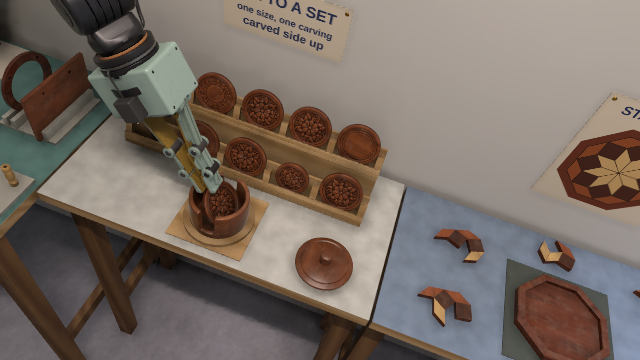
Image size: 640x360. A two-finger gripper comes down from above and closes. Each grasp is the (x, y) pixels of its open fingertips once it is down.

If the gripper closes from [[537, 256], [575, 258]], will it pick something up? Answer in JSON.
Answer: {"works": true}

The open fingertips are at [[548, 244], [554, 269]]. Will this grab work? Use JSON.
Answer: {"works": true}

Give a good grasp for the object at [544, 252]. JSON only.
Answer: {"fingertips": [[536, 245], [574, 272]]}

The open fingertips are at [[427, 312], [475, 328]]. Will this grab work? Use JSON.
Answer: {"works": true}

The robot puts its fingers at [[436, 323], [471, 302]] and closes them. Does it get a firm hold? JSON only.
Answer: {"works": true}

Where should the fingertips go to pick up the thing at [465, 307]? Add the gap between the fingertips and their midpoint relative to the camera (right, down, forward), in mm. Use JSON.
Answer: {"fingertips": [[435, 326], [448, 287]], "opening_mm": 88, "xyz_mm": [226, 234, 855]}

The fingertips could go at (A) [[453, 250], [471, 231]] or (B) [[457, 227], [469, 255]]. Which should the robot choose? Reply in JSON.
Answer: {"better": "A", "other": "finger_hits_object"}

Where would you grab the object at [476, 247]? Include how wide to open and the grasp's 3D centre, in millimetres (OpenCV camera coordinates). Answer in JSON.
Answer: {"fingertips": [[455, 255], [481, 235]], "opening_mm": 89, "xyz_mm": [307, 135, 954]}

